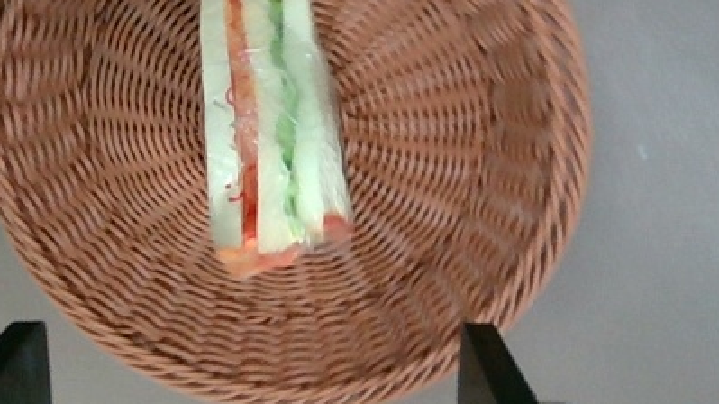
Operator: In the wrist cam, what up/down offset separates the end effector's pointing axis from the sandwich?
[A] down 1.2 inches
[B] up 1.2 inches
Robot: B
Operator: In the wrist cam, what up/down offset separates the end effector's pointing axis from the basket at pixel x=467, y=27?
[A] down 2.4 inches
[B] up 2.4 inches
Robot: B
Operator: Align with the basket: left or right?
[A] left
[B] right
Robot: B
Operator: From the fingertips, how far forward (along the gripper axis) is the basket?
[A] 7.7 inches
[B] 4.1 inches
Robot: A
Operator: For this image, determine the depth of the sandwich.
[A] 38.3 inches
[B] 20.7 inches
[C] 11.2 inches
Robot: C
